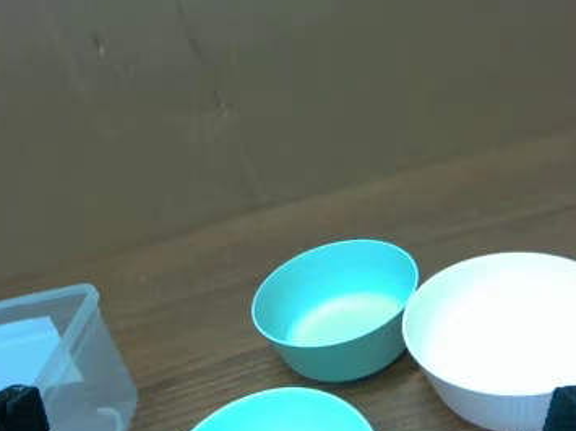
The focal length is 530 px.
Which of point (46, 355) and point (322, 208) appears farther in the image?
point (322, 208)

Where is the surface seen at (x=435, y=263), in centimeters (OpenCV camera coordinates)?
(12.4, 4.0, 44.0)

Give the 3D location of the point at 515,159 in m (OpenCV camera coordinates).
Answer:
(0.241, -0.059, 0.559)

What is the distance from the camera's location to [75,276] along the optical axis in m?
0.637

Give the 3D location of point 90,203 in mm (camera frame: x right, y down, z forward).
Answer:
(-241, -15, 640)

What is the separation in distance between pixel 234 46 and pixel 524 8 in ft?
0.986

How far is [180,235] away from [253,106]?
0.611 feet

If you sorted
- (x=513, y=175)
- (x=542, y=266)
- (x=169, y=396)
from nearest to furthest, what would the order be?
(x=542, y=266) → (x=169, y=396) → (x=513, y=175)

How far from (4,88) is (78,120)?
85 mm

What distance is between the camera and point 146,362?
0.438 meters

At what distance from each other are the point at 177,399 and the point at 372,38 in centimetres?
40.0

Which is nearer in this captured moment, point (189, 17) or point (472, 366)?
point (472, 366)

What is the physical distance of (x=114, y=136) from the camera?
1.979ft

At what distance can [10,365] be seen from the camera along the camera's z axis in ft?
1.319

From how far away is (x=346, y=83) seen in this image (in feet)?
1.879

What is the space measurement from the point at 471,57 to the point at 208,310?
0.377 metres

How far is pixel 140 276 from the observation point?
58.6cm

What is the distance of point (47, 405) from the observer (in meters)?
0.284

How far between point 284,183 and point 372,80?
15.4cm

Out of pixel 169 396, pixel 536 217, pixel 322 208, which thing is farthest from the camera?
pixel 322 208

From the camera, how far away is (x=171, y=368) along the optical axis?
0.422 metres

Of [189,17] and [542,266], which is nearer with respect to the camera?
[542,266]

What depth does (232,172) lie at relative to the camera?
62.0 centimetres
